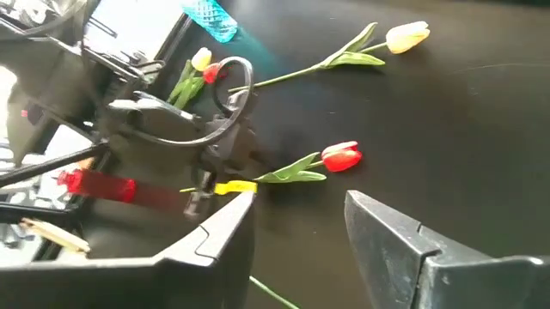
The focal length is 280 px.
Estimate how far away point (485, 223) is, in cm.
26.8
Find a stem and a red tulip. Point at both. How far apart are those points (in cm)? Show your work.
Stem: at (271, 293), depth ≈ 36.3 cm
Red tulip: at (340, 155), depth ≈ 34.0 cm
Difference across the image ≈ 19.9 cm
Depth difference = 36.3 - 34.0 = 2.3 cm
Distance = √(difference across the image² + depth difference²) = √(19.9² + 2.3²) = 20.0 cm
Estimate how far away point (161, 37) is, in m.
0.71
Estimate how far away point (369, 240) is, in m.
0.09
